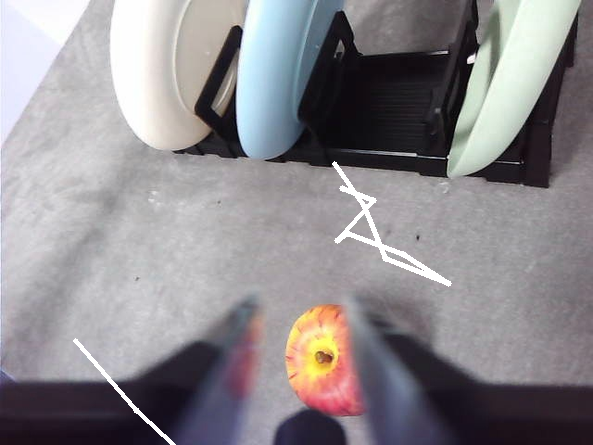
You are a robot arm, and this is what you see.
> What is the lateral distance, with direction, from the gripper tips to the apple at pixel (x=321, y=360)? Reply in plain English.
Should be 1.2 centimeters to the right.
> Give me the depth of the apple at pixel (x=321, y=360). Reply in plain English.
The apple at pixel (x=321, y=360) sits about 25.9 centimeters away.
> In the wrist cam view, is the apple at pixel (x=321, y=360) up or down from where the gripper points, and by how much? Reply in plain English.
Target offset 10.1 centimeters down.
